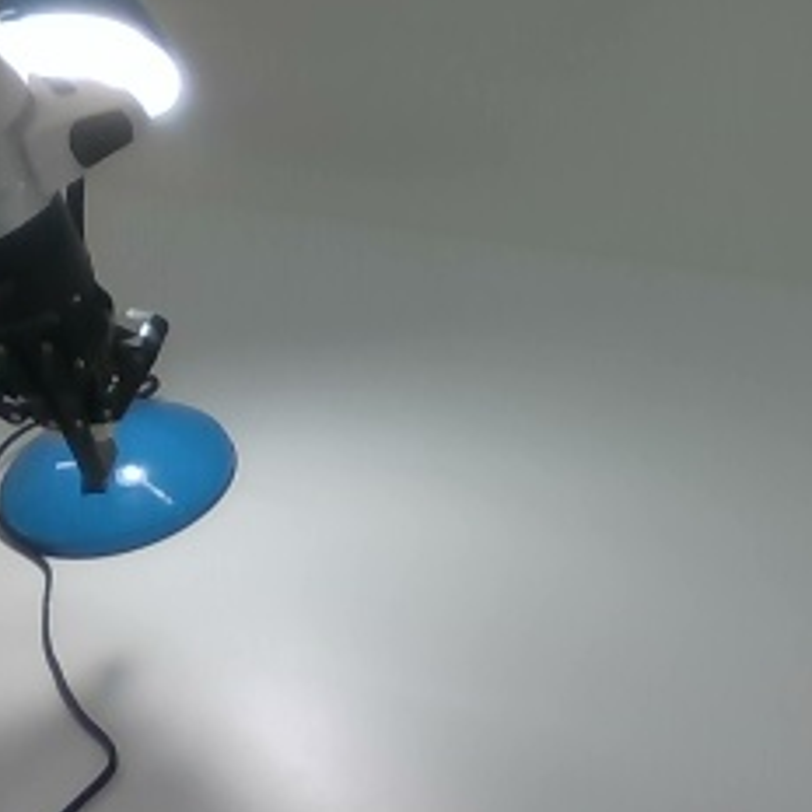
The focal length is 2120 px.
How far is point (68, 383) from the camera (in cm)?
105.8
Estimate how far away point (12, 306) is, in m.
1.004
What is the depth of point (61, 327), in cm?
104.1
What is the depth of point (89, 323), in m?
1.036
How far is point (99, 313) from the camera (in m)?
1.044
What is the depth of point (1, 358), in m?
1.050
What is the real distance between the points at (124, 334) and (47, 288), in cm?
5.2
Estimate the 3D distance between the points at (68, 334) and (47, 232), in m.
0.064
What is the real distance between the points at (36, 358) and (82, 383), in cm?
2.6
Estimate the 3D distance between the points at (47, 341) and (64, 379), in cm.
2.7
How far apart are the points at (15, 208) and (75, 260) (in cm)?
5.7
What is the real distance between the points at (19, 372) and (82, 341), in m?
0.040
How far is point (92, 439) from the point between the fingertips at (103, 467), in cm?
2.9
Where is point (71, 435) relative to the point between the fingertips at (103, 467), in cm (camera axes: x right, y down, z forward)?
-1.0, -1.8, -2.9
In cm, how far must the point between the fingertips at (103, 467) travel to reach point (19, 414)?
5.8
